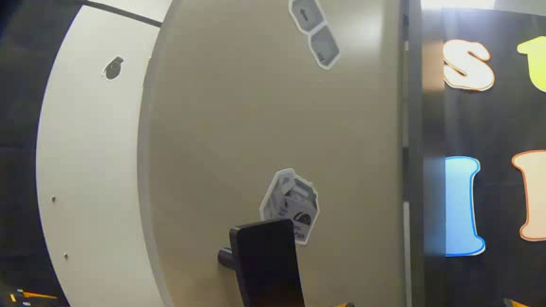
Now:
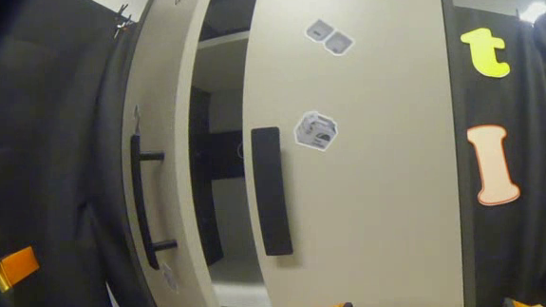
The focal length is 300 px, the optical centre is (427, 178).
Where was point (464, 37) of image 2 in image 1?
[521, 47]
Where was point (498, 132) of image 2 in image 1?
out of view
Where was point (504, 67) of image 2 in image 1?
out of view
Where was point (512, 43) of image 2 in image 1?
out of view
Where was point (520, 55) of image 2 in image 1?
out of view
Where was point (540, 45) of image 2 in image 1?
out of view
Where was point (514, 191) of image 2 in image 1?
out of view
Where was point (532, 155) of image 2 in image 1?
out of view
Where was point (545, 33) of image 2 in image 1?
out of view
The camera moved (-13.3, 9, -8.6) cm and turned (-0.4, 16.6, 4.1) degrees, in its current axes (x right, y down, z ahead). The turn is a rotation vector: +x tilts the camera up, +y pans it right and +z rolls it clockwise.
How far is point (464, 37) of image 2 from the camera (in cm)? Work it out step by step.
Match in image 1: (521, 47)
Lens distortion: too large to triangulate
Depth ≈ 106.0 cm
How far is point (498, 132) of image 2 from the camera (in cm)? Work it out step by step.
Match in image 1: out of view, so can't triangulate
Depth ≈ 103.4 cm
